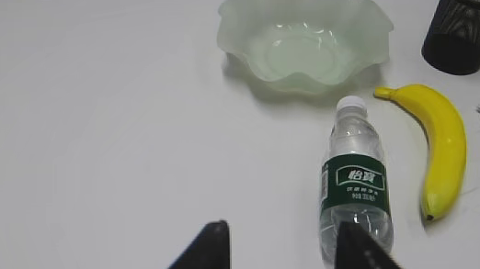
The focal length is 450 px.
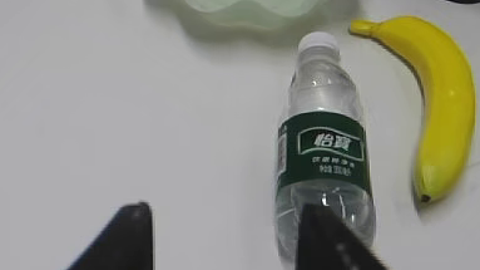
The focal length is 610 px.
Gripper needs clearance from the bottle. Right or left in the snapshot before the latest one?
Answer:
left
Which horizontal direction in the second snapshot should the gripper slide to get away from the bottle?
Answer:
left
